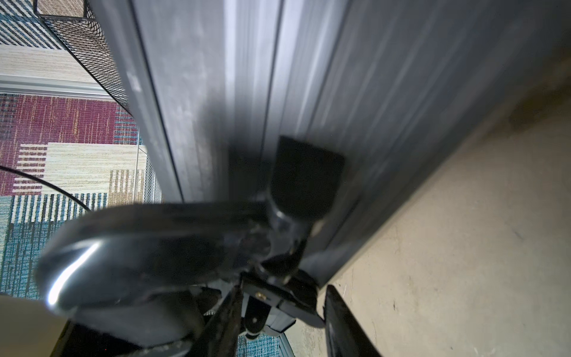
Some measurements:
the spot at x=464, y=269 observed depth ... 13.2 cm
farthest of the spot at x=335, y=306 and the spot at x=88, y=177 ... the spot at x=88, y=177
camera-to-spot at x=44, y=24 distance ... 25.8 cm
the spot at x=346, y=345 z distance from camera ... 6.3 cm
